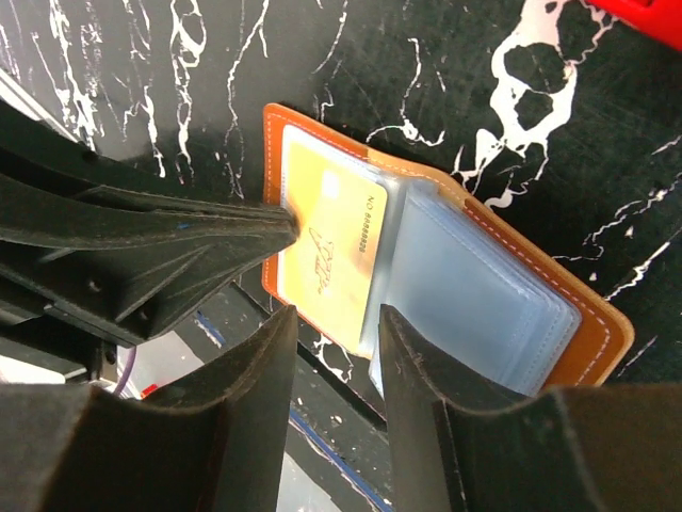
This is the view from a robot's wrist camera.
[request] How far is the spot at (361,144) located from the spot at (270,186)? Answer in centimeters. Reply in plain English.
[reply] Straight line: 6.3 cm.
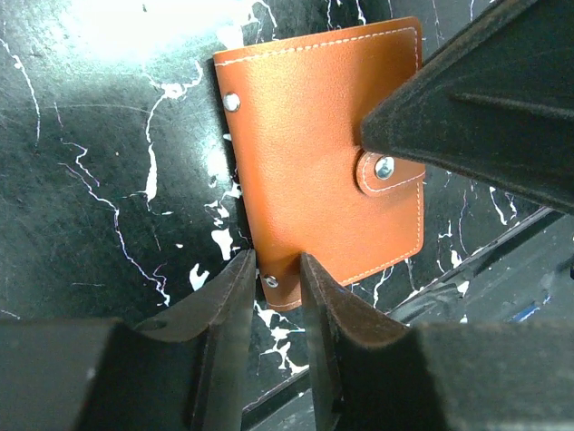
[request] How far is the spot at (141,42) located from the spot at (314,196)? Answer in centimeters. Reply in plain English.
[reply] Straight line: 7.9 cm.
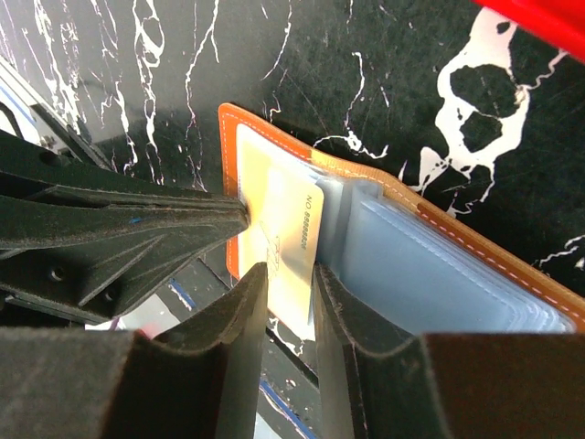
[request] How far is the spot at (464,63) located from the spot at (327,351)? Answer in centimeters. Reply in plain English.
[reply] Straight line: 8.1 cm.
